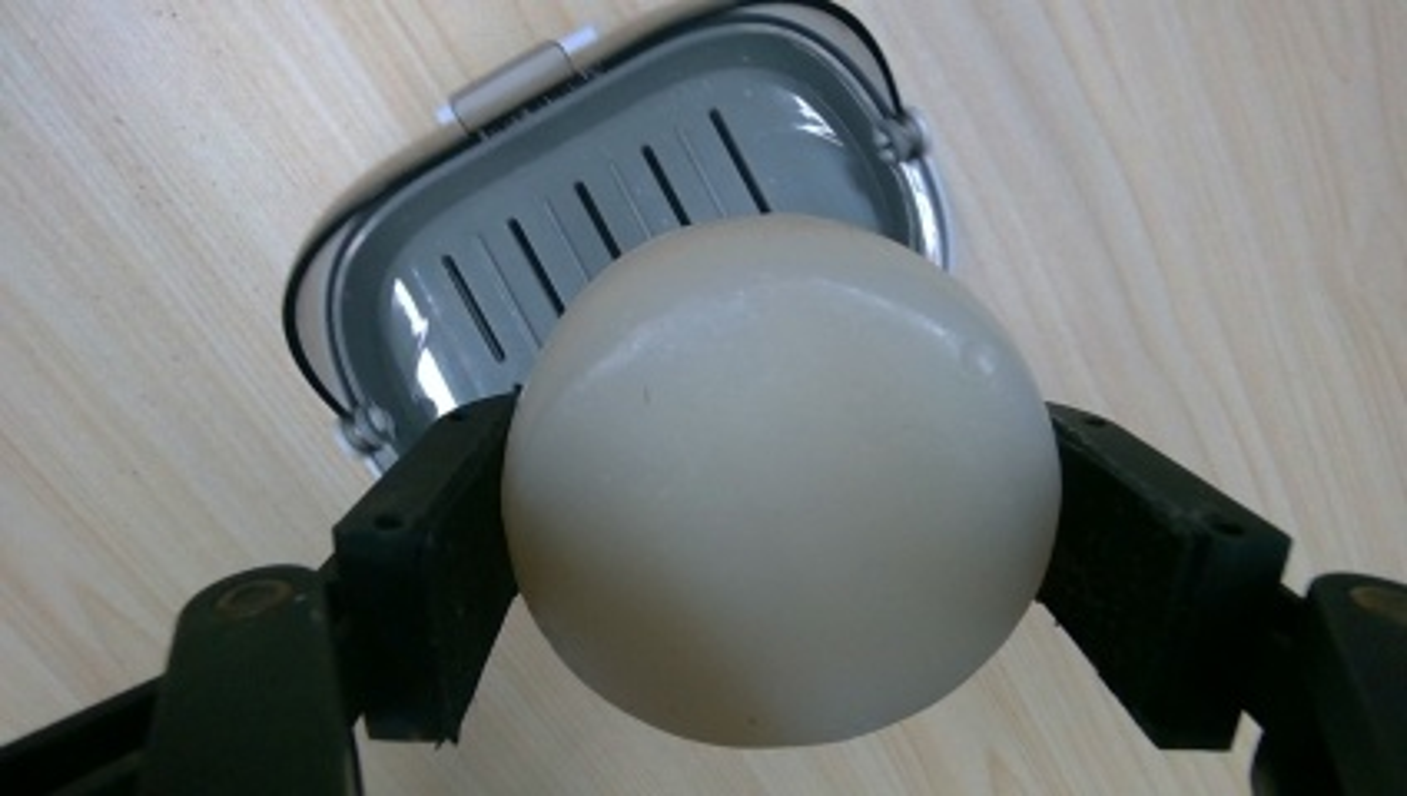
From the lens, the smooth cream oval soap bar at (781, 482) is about 8 cm away.
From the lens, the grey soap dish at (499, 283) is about 18 cm away.
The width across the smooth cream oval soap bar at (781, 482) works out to 6 cm.
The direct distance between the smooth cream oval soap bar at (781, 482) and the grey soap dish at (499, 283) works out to 13 cm.
